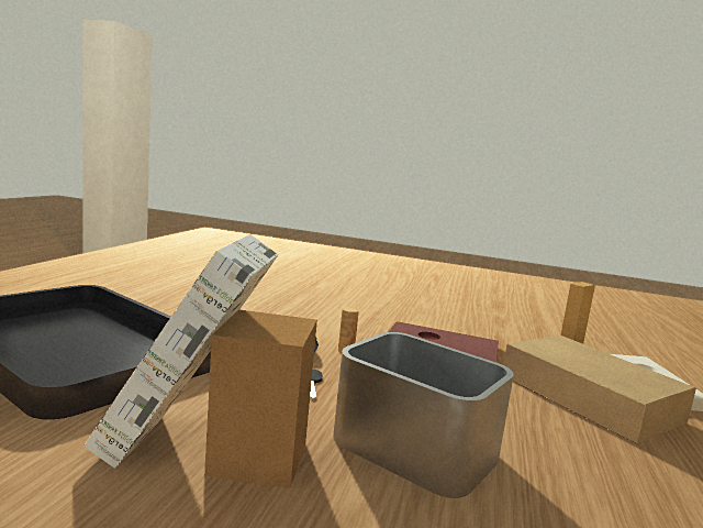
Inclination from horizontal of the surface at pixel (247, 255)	30 deg
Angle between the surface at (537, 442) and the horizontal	0 deg
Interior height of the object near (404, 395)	6 centimeters
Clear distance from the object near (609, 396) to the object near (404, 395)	12 centimeters
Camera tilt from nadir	78 deg
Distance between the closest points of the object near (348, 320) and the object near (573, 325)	24 centimeters
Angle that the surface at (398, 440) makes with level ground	90 deg
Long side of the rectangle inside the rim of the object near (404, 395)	10 centimeters
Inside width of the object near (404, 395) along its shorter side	7 centimeters
